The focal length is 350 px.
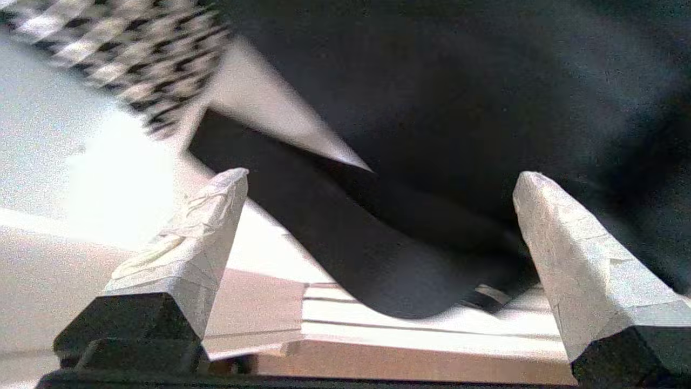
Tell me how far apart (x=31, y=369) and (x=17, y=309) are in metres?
0.045

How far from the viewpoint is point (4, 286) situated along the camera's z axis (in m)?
0.231

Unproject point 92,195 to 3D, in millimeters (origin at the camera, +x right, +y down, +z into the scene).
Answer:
(-199, -2, 273)

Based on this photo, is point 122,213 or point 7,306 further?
point 122,213

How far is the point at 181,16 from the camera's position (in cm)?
23.4

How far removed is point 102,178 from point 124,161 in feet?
0.068

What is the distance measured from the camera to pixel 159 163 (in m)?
0.301

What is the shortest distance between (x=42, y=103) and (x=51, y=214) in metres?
0.078

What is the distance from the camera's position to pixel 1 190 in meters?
0.224

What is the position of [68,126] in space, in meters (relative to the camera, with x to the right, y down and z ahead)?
(-0.200, -0.051, 0.249)

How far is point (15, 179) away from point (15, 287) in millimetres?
74

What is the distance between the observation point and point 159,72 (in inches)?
9.52

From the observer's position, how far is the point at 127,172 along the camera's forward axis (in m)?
0.289

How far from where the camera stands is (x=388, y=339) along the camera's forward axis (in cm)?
63.0

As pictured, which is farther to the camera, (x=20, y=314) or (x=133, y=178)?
(x=133, y=178)

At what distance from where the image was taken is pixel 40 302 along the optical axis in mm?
250

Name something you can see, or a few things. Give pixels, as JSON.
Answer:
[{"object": "dark strap", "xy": [334, 232]}]
